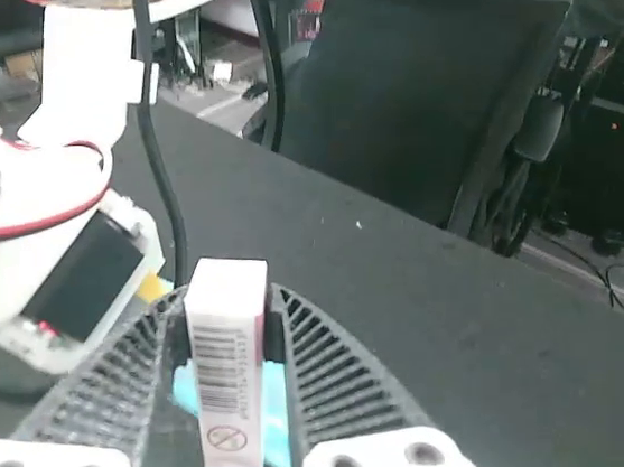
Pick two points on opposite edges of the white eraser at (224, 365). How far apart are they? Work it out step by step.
Actual size ≈ 1.7 cm
Opposite edges: (194, 365), (261, 366)
Apparent size = √((261 − 194)² + (366 − 365)²) = 67 px
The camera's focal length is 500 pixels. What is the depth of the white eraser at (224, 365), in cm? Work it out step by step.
Distance from the camera = focal length × actual size / apparent size = 500 × 1.7 / 67 = 12.7 cm
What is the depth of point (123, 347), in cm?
10.1
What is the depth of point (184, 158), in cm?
56.6
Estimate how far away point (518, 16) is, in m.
0.541
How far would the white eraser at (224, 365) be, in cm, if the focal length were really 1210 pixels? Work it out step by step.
Distance from the camera = focal length × actual size / apparent size = 1210 × 1.7 / 67 = 30.7 cm
